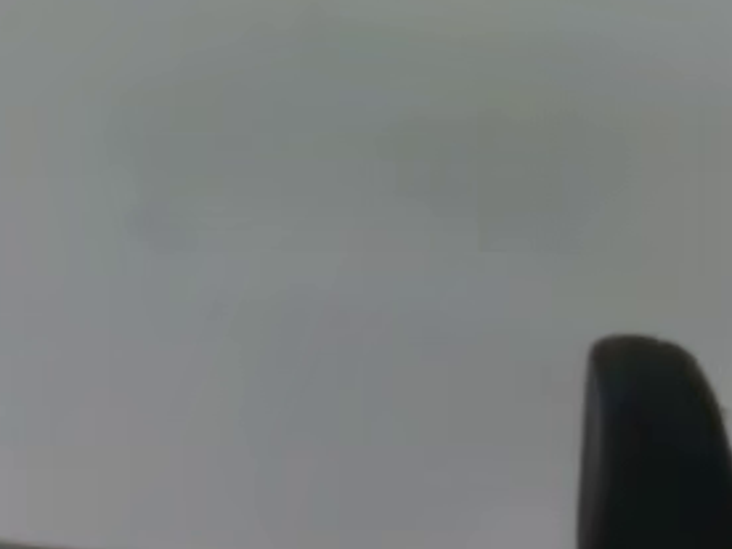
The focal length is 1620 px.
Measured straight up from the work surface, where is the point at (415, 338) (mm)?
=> 0mm.
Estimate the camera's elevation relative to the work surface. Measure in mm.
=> 471mm.
